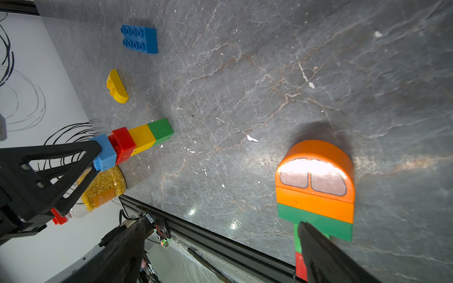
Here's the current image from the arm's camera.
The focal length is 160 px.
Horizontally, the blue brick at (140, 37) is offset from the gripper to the left.
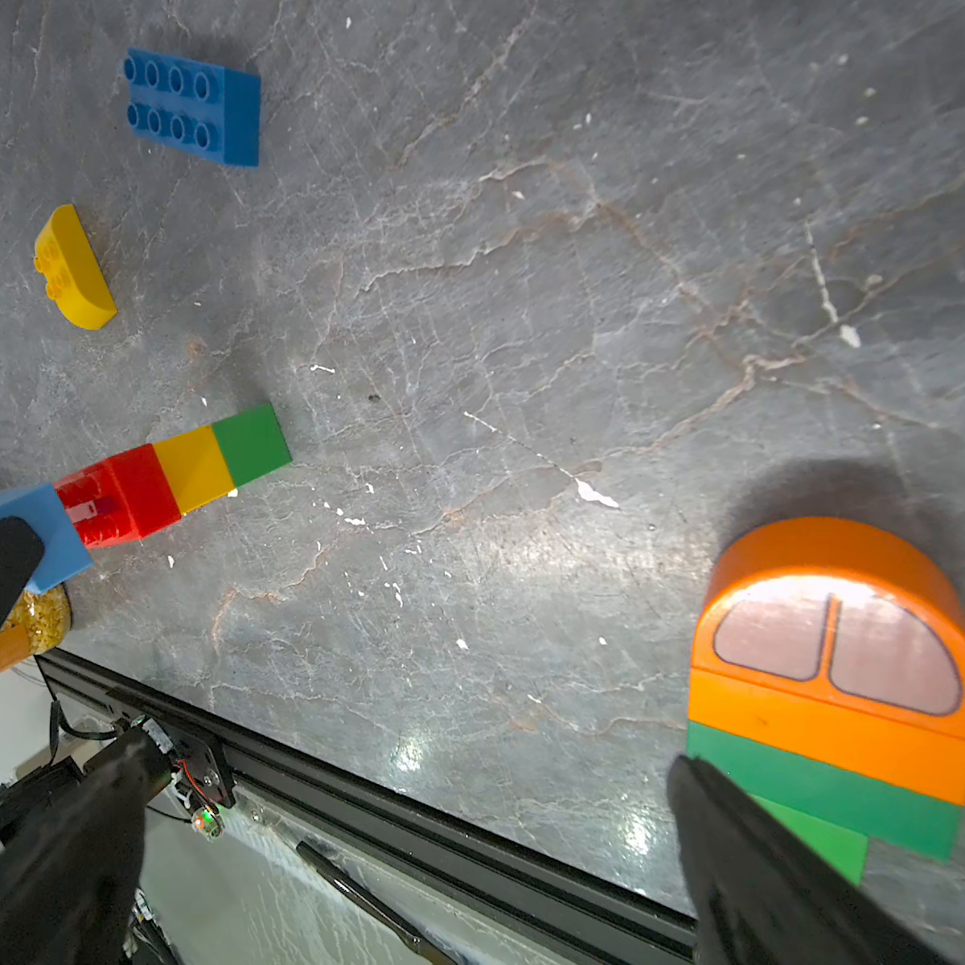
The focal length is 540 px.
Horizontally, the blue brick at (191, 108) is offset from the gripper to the left.
